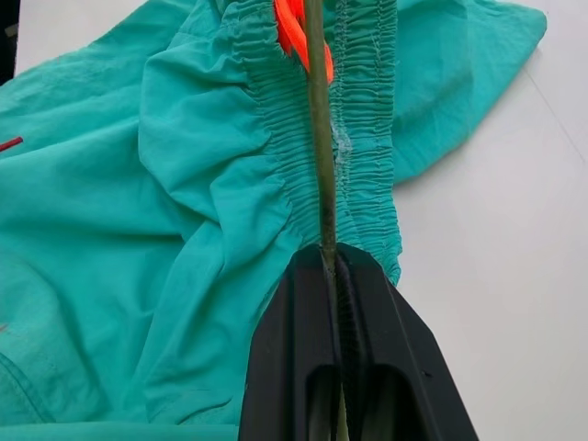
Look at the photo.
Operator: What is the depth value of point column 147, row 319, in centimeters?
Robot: 13.9 centimeters
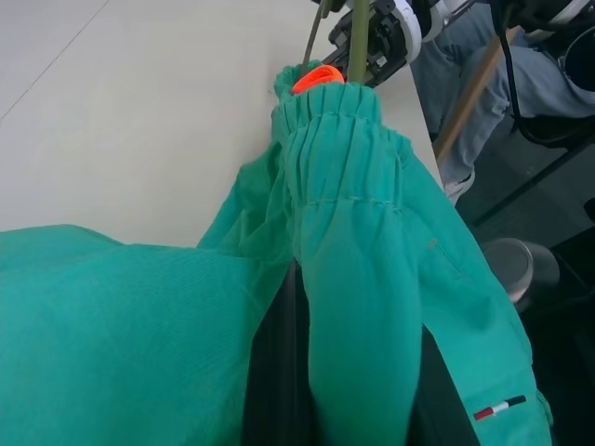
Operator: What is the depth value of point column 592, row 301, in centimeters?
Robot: 32.6 centimeters
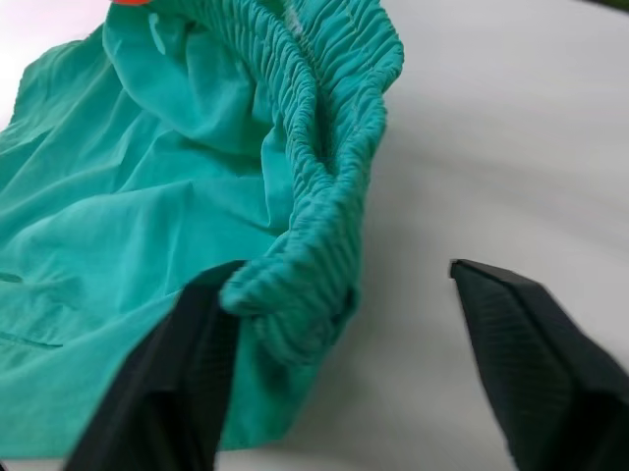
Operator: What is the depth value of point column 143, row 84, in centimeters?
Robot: 17.6 centimeters
